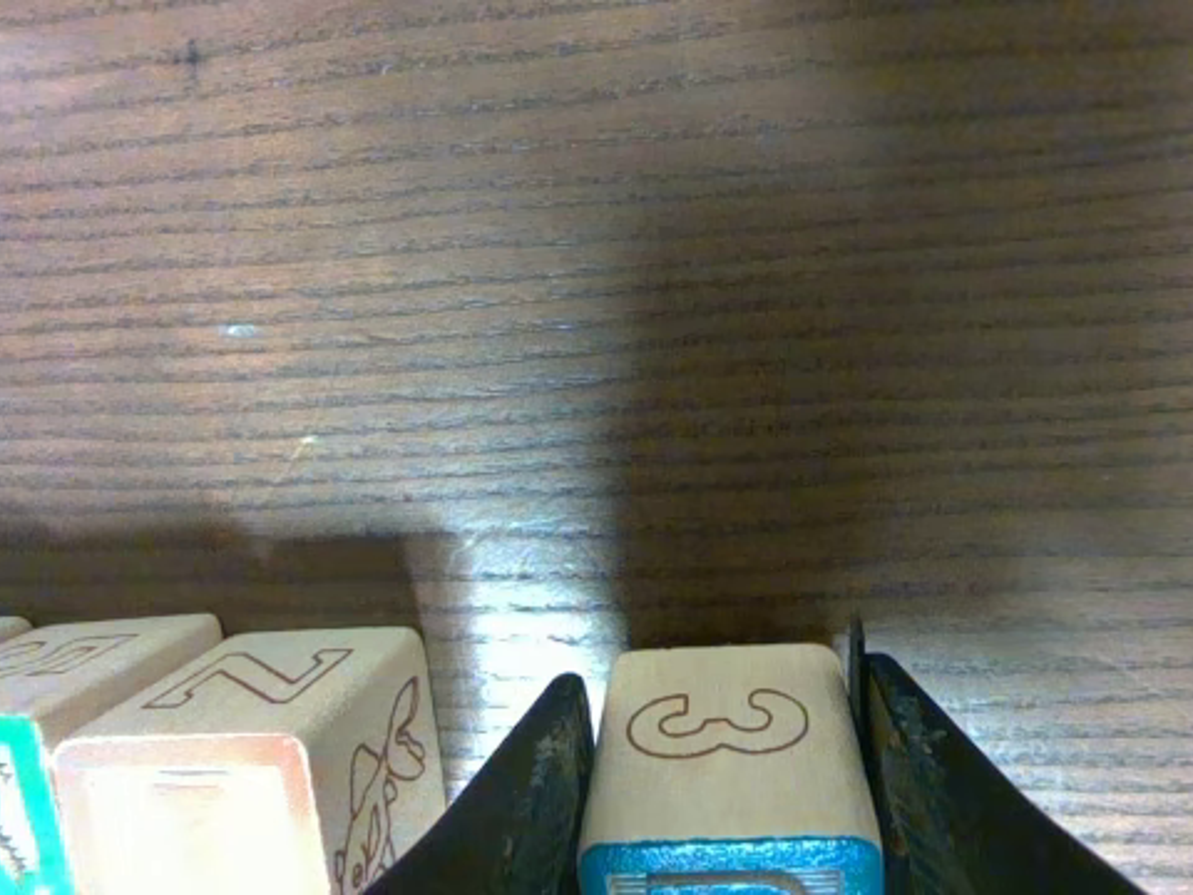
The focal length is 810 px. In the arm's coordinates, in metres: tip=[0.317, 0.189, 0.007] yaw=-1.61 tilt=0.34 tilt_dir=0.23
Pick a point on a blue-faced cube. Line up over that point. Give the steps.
Blue-faced cube: pixel (724, 732)
Going straight down, the gripper lands at: (701, 739)
Gap right in the image: about 0.004 m
Gap up in the image: about 0.005 m
Image right, in the arm's axes = (cos(yaw), sin(yaw)) = (cos(-1.61), sin(-1.61)) = (-0.039, -0.999)
Image up, in the arm's axes = (-sin(yaw), cos(yaw)) = (0.999, -0.039)
Move = gap right * image right + gap up * image up = 0.004 * (-0.039, -0.999) + 0.005 * (0.999, -0.039) = (0.005, -0.004) m
Target = tip + move = (0.317, 0.189) + (0.005, -0.004) = (0.322, 0.185) m
Distance to move = sqrt(0.005^2 + (-0.004)^2) = 0.006 m
Lined up already (within 0.02 m)? 0.006 < 0.02, so yes
